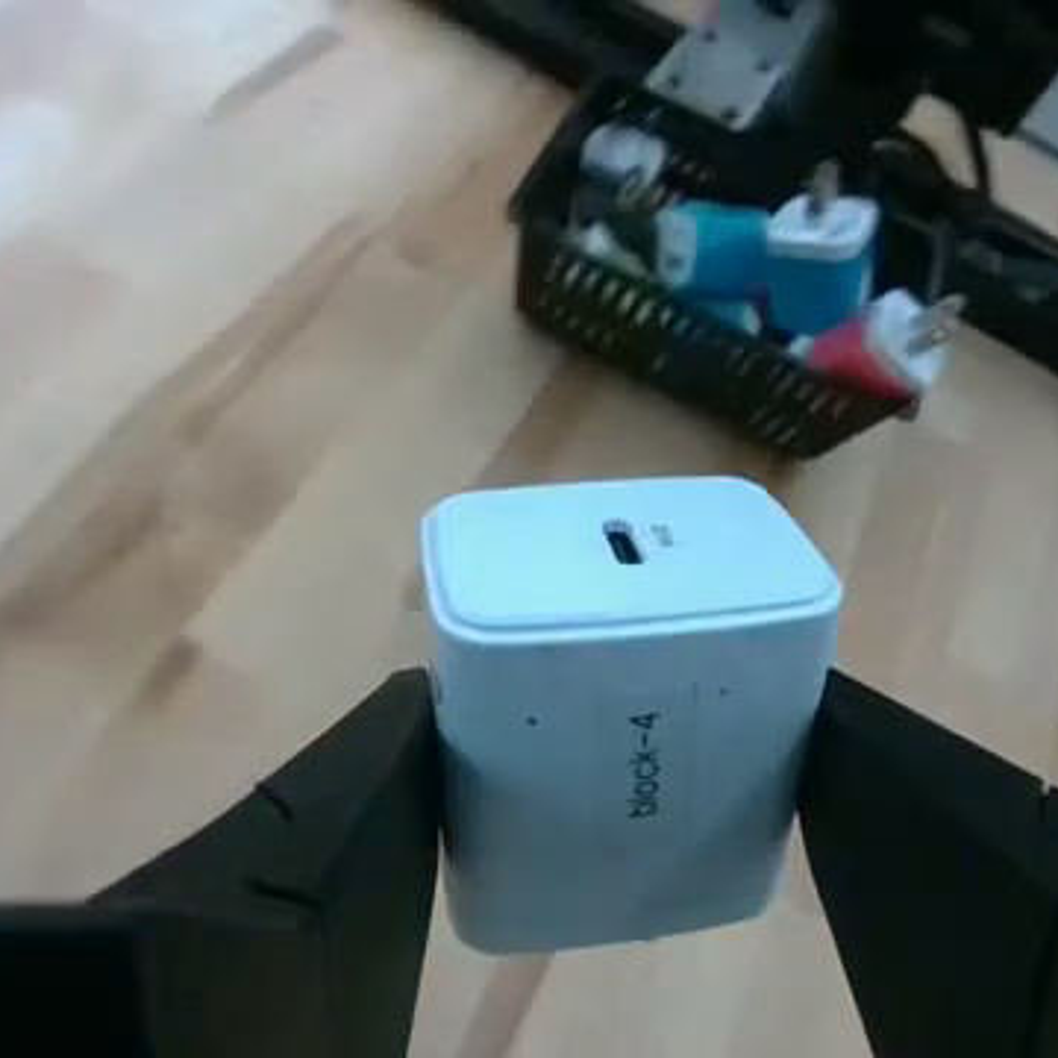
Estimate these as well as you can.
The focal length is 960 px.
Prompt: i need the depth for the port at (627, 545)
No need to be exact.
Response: Measured from the camera, the port at (627, 545) is 9 centimetres away.

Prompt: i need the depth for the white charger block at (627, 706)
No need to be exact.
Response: Measured from the camera, the white charger block at (627, 706) is 8 centimetres away.

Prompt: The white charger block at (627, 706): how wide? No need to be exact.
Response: The real-world width of the white charger block at (627, 706) is close to 4 centimetres.

